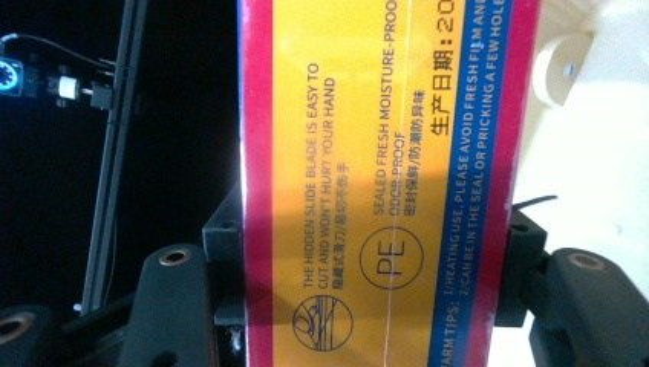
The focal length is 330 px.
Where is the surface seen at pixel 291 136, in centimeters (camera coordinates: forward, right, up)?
(6.7, -0.6, 1.0)

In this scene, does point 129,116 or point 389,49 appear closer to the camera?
point 389,49

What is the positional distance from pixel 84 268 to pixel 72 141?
0.987 feet

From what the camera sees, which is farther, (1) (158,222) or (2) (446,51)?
(1) (158,222)

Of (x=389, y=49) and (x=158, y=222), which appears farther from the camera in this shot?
(x=158, y=222)

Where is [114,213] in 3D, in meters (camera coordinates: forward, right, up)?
(0.754, -0.478, -0.066)

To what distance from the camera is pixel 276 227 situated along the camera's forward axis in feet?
0.235

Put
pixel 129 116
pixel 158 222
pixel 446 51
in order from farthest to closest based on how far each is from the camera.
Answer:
pixel 158 222, pixel 129 116, pixel 446 51

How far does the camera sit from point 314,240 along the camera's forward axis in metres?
0.072

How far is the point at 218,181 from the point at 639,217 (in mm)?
822

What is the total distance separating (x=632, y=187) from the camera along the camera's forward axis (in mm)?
215

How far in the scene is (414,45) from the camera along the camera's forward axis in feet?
0.205

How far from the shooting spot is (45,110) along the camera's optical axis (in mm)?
676

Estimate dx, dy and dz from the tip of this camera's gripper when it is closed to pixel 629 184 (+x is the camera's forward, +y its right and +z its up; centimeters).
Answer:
(10.4, 19.2, 0.8)

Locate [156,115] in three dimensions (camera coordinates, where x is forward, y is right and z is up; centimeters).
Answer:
(76.1, -38.2, 15.9)

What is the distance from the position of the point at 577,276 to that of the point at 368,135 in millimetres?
49

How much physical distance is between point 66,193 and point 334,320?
86.0 centimetres

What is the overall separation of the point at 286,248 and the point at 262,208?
0.41 inches

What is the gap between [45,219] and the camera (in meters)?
0.719

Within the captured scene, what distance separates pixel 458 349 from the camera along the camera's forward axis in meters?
0.077

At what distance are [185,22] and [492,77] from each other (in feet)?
2.785

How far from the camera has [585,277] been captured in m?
0.064

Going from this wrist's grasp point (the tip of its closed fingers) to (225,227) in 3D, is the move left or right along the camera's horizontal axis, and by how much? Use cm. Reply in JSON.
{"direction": "left", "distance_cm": 3.2}

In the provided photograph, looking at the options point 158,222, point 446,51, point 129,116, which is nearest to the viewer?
point 446,51

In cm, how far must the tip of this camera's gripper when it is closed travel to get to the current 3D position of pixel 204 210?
83.4

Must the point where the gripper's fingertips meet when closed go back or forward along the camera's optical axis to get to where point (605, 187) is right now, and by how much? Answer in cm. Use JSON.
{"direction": "forward", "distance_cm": 11.6}

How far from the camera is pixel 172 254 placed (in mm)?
75
